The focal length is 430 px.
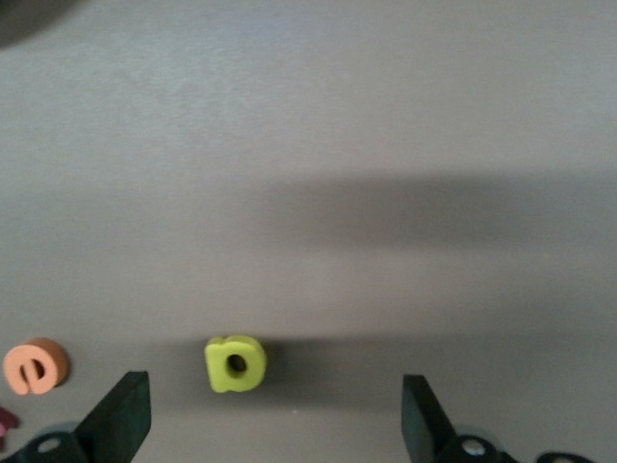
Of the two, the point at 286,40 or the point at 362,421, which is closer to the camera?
the point at 286,40

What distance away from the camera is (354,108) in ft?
0.564

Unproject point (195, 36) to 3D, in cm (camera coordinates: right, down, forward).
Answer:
(-4.5, -7.8, 17.0)

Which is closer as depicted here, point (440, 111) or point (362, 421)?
point (440, 111)

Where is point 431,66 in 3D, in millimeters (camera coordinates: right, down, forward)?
(48, -65, 167)

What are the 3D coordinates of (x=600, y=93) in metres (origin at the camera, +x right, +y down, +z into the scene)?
(0.114, -0.054, 0.165)

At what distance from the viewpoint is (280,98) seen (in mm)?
173

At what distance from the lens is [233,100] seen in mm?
174

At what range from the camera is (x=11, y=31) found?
6.83 inches

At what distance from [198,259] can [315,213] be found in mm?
55

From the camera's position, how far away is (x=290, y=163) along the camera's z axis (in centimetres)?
17.8

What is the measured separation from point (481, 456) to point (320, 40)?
14.9 centimetres

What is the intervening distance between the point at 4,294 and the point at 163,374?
0.269 ft

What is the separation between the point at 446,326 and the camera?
188mm

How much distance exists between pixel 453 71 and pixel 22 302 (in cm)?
21.4

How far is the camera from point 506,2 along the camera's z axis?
0.161 meters

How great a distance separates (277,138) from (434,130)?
0.063 metres

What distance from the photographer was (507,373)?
0.191m

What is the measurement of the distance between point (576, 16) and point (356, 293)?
138 millimetres

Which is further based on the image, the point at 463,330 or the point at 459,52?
the point at 463,330

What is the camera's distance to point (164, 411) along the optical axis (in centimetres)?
20.4
